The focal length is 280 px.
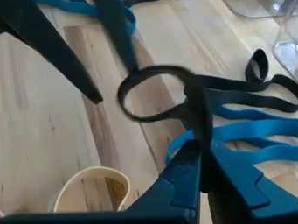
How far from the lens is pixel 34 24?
0.11 meters

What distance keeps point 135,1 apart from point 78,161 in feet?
0.81

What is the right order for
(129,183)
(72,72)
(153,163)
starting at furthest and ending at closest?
(153,163)
(129,183)
(72,72)

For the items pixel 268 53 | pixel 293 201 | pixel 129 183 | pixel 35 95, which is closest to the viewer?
pixel 293 201

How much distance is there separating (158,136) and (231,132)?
0.225 ft

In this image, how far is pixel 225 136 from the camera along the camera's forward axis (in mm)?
262

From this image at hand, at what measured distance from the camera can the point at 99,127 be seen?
267 mm

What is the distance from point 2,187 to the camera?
0.23 m

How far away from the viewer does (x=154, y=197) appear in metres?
0.06

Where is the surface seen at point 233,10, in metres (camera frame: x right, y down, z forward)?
(0.130, -0.155, 0.418)

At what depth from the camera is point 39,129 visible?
258mm

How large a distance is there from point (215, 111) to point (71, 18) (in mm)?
212

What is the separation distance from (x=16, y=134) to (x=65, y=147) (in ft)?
0.14

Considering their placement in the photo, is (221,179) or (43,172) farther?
(43,172)

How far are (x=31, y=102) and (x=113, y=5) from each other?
19.3cm

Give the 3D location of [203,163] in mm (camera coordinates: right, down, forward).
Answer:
(17, 16, 86)

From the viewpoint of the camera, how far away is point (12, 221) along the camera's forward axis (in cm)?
3.6

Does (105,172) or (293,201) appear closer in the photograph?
(293,201)

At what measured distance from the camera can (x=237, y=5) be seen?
42.7cm

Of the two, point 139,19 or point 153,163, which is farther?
point 139,19

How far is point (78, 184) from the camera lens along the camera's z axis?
0.763ft

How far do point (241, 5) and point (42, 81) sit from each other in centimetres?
31.6

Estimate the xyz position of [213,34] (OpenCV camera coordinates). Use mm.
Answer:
(89, -106, 378)
